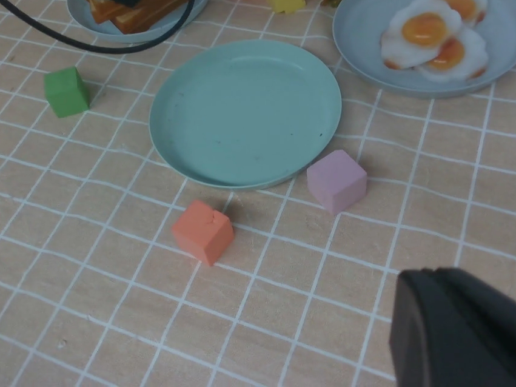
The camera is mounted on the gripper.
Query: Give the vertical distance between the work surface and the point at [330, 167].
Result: Its height is 1.3 inches.
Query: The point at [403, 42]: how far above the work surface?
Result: Its height is 0.6 inches.
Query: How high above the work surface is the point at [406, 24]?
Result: Its height is 0.8 inches.
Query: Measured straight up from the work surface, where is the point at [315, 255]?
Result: Its height is 0.0 inches.
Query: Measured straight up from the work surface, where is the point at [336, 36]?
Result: Its height is 0.6 inches.
